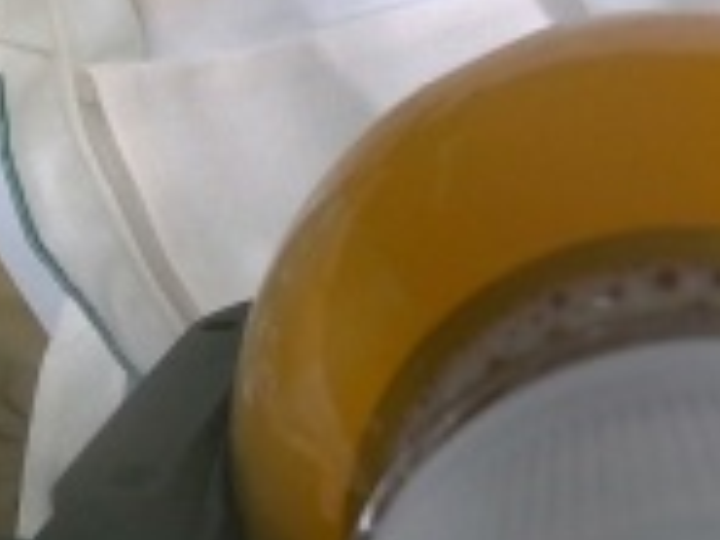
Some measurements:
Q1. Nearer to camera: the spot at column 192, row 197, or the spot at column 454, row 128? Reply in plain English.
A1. From the camera's viewpoint, the closer of the spot at column 192, row 197 and the spot at column 454, row 128 is the spot at column 454, row 128.

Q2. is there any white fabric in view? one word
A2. Yes

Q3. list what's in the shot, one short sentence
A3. A rounded amber object with a pale grey disc, white fabric with a dark green edge, a dark grey gripper part and a bit of brown surface.

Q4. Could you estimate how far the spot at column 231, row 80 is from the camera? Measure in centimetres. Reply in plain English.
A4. The range from the camera to the spot at column 231, row 80 is 31.3 cm.

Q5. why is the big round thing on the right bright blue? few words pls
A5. It's amber-orange, not blue.

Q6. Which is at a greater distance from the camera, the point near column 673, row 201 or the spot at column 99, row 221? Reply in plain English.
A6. Between the point near column 673, row 201 and the spot at column 99, row 221, the greater distance from the camera belongs to the spot at column 99, row 221.

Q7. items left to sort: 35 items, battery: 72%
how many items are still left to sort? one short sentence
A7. There are 35 items left to sort.

